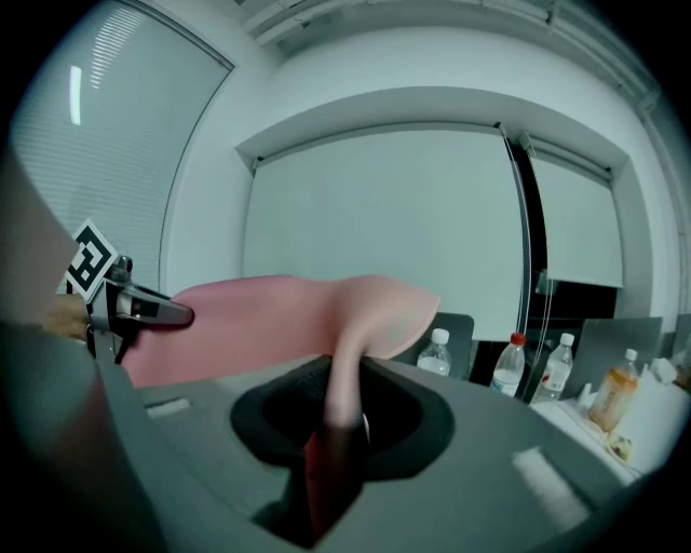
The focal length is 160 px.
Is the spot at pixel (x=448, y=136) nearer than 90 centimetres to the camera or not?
yes
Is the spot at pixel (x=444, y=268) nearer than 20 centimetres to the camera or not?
no
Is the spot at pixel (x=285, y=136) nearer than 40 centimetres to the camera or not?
no
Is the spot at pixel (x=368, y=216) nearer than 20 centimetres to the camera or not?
no
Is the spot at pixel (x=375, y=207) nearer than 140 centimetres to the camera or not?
yes
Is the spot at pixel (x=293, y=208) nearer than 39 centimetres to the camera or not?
no
